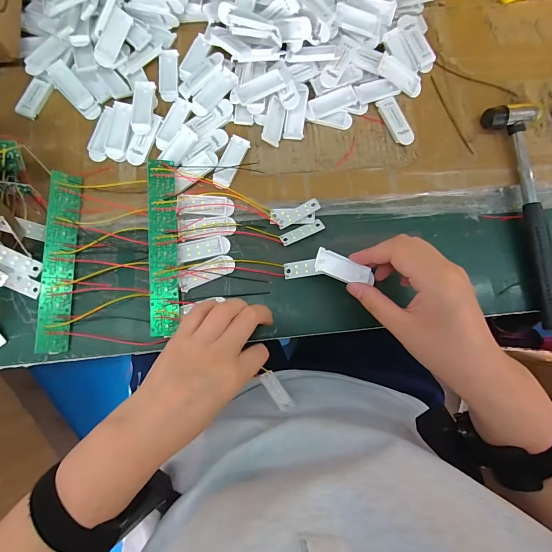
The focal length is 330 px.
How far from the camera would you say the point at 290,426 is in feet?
0.994

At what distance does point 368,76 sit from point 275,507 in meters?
0.407

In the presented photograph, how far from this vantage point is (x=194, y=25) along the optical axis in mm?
363

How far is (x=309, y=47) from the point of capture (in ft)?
1.126

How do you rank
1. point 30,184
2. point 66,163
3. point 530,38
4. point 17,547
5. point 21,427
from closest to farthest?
1. point 17,547
2. point 30,184
3. point 66,163
4. point 530,38
5. point 21,427

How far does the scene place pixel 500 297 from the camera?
34.1 centimetres

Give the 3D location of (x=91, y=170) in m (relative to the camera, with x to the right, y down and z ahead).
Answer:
(-0.193, -0.111, 0.340)

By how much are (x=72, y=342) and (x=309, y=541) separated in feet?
0.893

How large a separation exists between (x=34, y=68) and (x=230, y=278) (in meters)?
0.298

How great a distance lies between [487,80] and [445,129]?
0.079m

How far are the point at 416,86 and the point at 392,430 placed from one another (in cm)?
36.9

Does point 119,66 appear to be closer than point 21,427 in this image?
Yes

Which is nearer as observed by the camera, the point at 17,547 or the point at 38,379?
the point at 17,547

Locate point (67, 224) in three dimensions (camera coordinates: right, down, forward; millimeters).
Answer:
(-206, -51, 323)

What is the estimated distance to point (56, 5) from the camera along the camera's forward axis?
13.56 inches

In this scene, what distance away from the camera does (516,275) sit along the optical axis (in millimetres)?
345

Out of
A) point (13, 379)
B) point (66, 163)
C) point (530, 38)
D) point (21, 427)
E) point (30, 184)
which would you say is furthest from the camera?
point (13, 379)

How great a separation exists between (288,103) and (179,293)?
0.225 m

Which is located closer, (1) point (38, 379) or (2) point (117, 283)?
(2) point (117, 283)

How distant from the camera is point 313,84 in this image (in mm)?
350

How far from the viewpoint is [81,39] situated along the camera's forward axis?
1.091 feet

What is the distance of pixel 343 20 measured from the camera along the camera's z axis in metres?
0.342

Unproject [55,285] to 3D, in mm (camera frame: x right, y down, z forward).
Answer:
(-211, 9, 313)
